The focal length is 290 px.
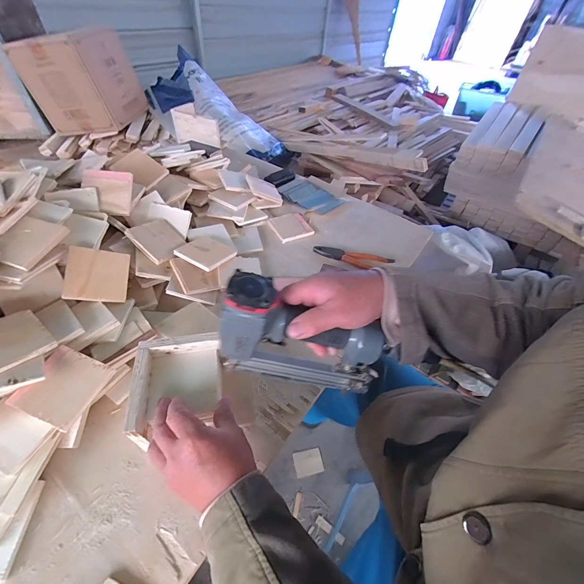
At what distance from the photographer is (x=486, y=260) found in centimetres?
102.3

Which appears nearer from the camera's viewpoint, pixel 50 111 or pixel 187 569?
pixel 187 569

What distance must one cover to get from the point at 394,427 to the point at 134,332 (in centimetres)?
47.6

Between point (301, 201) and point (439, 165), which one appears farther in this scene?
point (439, 165)

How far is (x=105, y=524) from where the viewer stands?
35.5 centimetres

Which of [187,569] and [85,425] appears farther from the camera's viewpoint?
[85,425]

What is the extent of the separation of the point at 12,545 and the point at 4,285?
345mm

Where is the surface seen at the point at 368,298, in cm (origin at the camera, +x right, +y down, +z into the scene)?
(8.4, 0.7, 31.4)

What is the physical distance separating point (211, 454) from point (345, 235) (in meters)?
0.600

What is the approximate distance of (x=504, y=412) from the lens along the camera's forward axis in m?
0.252

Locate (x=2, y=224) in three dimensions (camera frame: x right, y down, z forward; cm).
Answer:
(-48.9, -11.4, 48.6)

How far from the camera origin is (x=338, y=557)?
0.814 m

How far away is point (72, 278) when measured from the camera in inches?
19.57

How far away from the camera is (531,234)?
1.607 metres

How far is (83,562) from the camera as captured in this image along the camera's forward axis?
333mm

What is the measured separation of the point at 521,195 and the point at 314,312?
1212mm

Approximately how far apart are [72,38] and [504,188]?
81.23 inches

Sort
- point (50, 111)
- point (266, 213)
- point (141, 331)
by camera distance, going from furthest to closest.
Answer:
point (50, 111) → point (266, 213) → point (141, 331)

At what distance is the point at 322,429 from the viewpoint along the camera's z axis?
41.16 inches

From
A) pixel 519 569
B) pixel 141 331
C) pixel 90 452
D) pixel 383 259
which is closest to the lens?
pixel 519 569

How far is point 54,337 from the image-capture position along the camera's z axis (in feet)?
1.422

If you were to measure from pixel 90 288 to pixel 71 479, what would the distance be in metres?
0.291

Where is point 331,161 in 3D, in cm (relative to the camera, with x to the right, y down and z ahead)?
(18.4, -60.4, 132.5)
